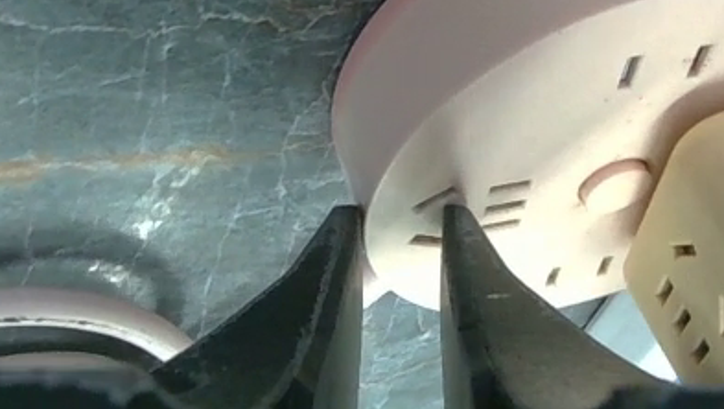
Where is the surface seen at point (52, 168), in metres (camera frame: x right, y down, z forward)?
(-0.053, -0.006, 0.139)

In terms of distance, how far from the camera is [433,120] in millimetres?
125

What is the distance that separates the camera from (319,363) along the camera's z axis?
0.080 meters

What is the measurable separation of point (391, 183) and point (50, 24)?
0.191 ft

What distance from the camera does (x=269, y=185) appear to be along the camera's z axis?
6.62 inches

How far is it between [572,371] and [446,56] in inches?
2.46

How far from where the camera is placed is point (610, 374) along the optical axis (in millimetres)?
74

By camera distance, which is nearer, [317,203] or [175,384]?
[175,384]

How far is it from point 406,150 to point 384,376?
0.155 m

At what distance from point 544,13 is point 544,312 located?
4.8 centimetres

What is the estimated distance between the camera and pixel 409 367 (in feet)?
0.898

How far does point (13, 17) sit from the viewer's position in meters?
0.115

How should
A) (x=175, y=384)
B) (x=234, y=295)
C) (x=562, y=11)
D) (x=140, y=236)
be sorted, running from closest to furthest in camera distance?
1. (x=175, y=384)
2. (x=562, y=11)
3. (x=140, y=236)
4. (x=234, y=295)

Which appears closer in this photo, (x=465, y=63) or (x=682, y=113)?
(x=465, y=63)

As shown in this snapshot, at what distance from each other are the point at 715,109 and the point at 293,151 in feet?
0.271

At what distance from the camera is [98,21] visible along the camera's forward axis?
0.397 feet

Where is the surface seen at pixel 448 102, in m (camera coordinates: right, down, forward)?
(0.014, -0.016, 0.122)

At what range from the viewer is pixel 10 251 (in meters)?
0.150

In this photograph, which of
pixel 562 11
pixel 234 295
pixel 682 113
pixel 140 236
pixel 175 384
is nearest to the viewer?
pixel 175 384

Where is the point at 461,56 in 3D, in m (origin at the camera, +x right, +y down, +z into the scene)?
(0.016, -0.023, 0.122)

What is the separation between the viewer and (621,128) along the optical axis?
0.141 metres

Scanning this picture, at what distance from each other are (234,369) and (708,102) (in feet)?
0.346

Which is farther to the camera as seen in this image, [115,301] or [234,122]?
[115,301]
